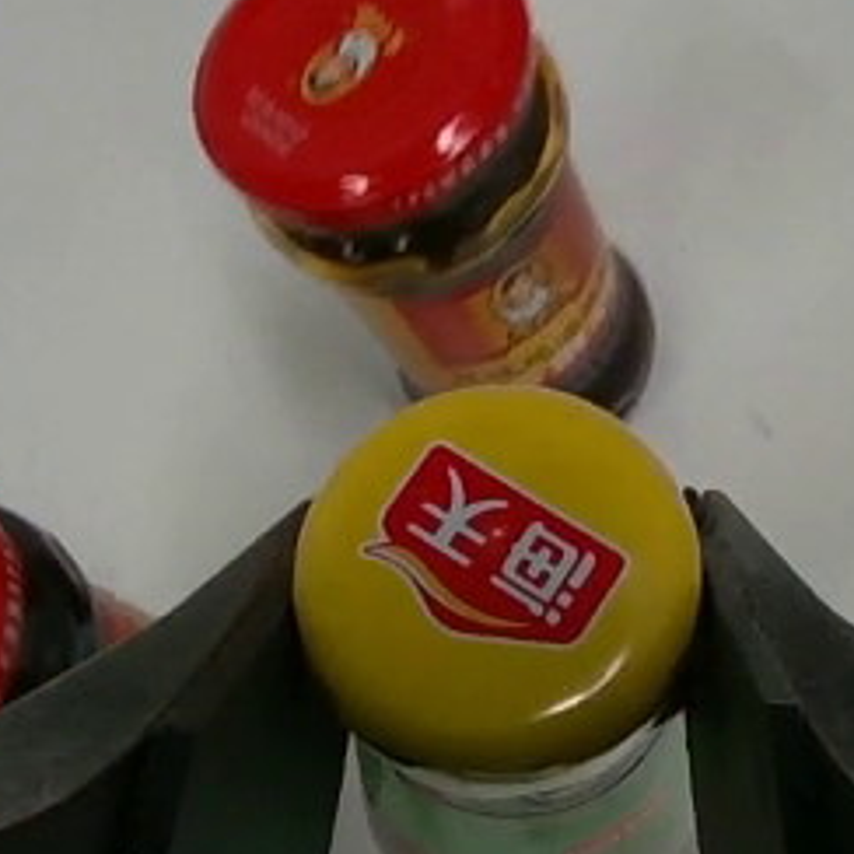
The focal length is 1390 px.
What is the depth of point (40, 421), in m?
0.398
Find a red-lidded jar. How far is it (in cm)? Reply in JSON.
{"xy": [379, 92], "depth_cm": 24.5}
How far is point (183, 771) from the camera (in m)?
0.080
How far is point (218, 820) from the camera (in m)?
0.087
